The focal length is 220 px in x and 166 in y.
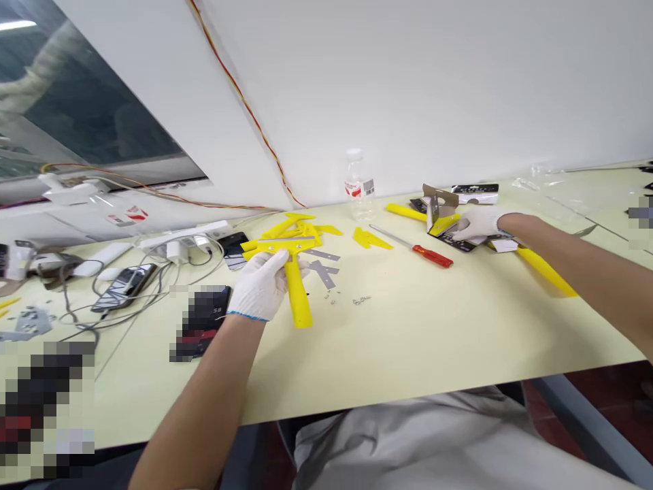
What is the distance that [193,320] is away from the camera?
0.445 meters

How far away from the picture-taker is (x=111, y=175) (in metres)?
0.691

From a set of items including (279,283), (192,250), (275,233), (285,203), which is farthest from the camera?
(285,203)

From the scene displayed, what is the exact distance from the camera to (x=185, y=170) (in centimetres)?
68.6

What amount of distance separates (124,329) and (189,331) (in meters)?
0.123

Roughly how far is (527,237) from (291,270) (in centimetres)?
38.1

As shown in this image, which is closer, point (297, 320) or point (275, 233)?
point (297, 320)

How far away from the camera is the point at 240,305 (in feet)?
0.996

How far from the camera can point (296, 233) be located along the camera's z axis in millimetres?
567

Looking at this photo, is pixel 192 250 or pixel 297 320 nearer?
pixel 297 320

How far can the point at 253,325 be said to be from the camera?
1.013 feet

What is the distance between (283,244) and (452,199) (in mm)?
468

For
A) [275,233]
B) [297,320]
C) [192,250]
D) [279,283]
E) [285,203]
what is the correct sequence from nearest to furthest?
[297,320], [279,283], [275,233], [192,250], [285,203]

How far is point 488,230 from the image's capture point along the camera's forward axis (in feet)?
1.151

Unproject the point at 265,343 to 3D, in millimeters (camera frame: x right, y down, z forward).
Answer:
(-97, 214, 367)

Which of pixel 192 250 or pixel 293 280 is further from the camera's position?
pixel 192 250

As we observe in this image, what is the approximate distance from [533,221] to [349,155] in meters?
0.365

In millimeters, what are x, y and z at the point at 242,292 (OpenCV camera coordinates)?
(-114, 87, 316)

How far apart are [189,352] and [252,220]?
1.433 ft

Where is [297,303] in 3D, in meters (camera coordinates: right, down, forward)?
(-0.042, 0.120, 0.341)

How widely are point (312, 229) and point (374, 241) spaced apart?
0.172m

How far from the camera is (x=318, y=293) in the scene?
0.431 metres

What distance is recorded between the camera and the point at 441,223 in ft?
1.627
